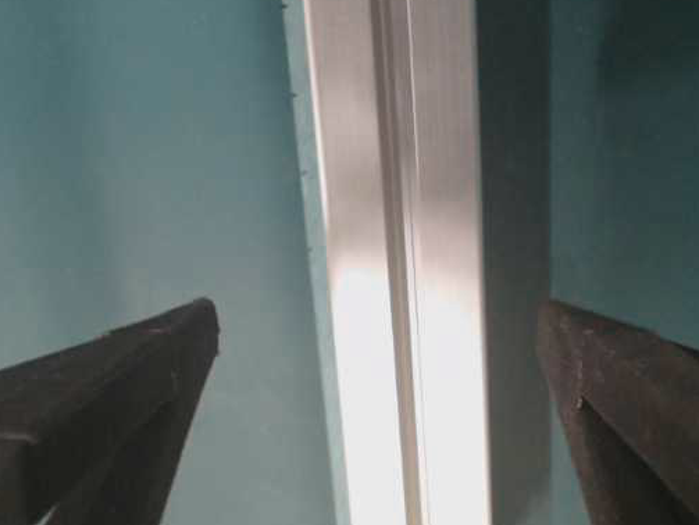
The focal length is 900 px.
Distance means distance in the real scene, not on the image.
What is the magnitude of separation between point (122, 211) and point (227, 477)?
8.3 centimetres

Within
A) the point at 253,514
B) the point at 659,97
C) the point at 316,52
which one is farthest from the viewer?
the point at 253,514

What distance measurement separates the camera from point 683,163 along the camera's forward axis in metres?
0.21

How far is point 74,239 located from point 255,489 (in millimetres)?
88

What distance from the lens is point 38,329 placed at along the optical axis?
0.789 feet

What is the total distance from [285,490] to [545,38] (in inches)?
5.66

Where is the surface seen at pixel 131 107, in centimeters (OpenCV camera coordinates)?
(-5.2, -3.7, 21.7)

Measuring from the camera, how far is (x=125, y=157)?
222 mm

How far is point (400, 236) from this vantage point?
179 millimetres

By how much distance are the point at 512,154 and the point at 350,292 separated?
61 mm

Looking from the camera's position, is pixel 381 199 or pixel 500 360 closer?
pixel 381 199

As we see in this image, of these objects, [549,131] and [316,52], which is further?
[549,131]

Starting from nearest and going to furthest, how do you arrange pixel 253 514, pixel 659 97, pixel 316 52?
pixel 316 52 → pixel 659 97 → pixel 253 514

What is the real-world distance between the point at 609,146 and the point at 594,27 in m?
0.03

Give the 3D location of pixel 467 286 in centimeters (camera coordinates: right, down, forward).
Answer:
(2.4, 0.5, 18.0)

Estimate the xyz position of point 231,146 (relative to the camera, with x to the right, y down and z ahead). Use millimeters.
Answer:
(-29, -28, 220)

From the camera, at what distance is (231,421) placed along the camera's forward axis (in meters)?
0.25

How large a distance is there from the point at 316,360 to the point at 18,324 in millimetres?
79

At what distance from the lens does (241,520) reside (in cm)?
26.4

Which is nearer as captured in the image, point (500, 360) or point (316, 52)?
point (316, 52)

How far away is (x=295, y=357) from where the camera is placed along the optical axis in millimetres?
243

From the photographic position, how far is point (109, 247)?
9.10 inches

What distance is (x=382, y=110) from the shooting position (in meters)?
0.17
